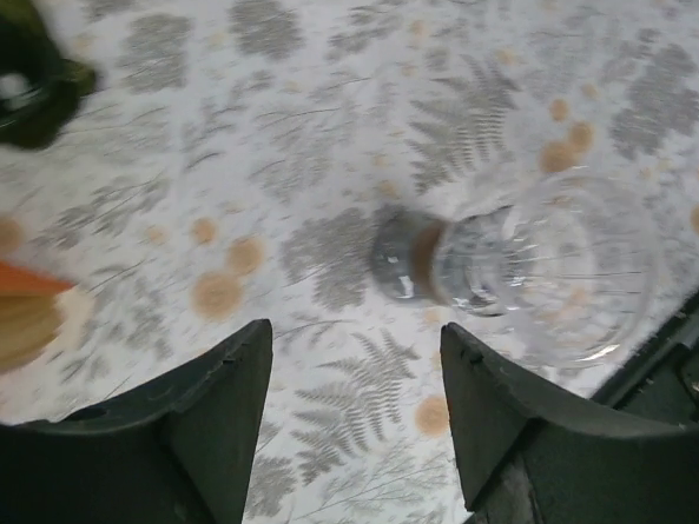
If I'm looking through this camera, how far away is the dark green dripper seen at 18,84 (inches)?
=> 13.4in
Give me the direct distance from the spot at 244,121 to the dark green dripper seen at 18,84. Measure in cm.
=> 16.2cm
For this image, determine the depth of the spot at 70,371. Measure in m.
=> 0.358m
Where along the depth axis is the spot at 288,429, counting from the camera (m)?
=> 0.407m
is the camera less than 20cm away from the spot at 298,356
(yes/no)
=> No
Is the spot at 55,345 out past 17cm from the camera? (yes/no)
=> Yes
